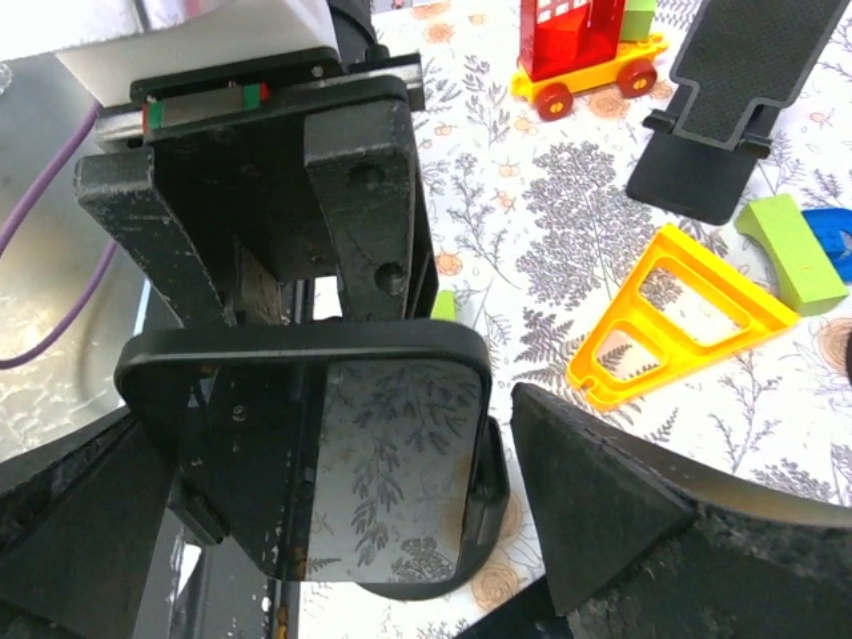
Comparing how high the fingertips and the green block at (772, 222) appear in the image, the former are lower.
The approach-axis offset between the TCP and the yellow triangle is 19.7 centimeters.
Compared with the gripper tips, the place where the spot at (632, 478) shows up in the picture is lower.
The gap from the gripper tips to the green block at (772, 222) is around 34.3 centimeters.
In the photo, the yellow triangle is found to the right of the gripper.
